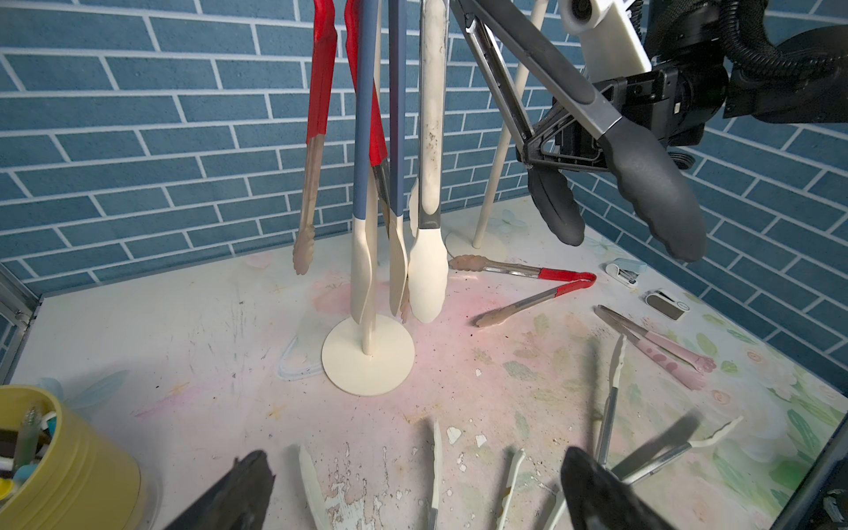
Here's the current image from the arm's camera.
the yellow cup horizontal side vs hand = left
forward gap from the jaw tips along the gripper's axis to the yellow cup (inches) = 3
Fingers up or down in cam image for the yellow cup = down
